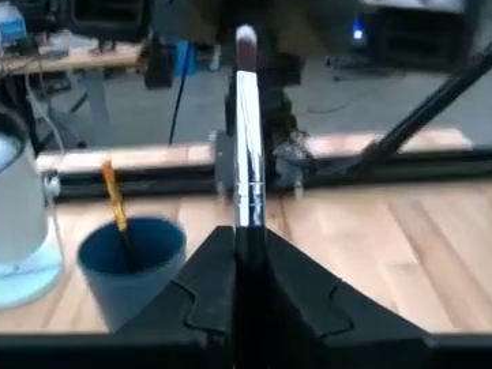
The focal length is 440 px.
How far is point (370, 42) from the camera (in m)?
0.187
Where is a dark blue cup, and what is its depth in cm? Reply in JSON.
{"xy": [126, 286], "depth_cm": 31.7}
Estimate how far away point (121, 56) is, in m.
1.867
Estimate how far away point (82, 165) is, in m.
0.746
